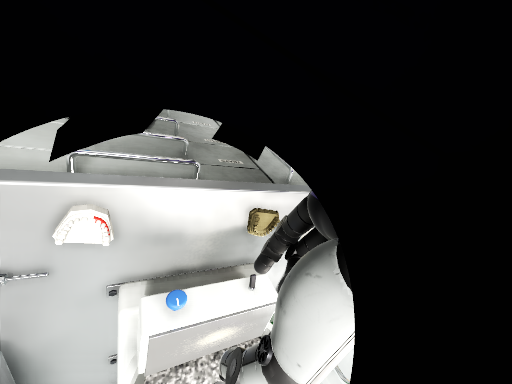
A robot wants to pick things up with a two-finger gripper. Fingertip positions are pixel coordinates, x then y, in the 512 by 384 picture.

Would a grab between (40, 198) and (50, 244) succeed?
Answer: No

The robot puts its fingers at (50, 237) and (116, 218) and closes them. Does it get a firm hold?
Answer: Yes

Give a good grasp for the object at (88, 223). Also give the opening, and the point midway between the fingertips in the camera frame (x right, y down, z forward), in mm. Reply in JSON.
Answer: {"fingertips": [[46, 221], [122, 229]], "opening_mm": 89, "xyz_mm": [-244, 49, 320]}

